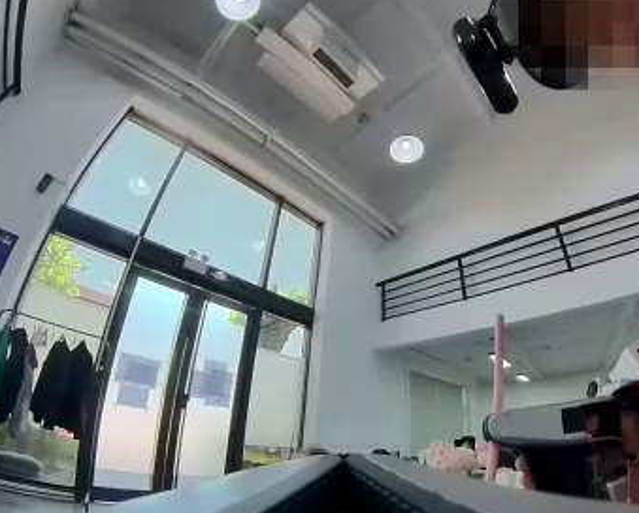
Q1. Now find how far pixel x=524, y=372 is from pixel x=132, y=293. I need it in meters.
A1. 7.867 meters.

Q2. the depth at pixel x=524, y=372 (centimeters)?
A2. 548.9 centimeters.

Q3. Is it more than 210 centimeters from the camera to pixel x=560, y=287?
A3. Yep.

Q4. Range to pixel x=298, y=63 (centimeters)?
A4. 361.0 centimeters.

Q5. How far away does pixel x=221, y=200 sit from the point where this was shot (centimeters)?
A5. 410.6 centimeters.

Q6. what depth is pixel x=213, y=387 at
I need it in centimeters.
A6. 299.7 centimeters.

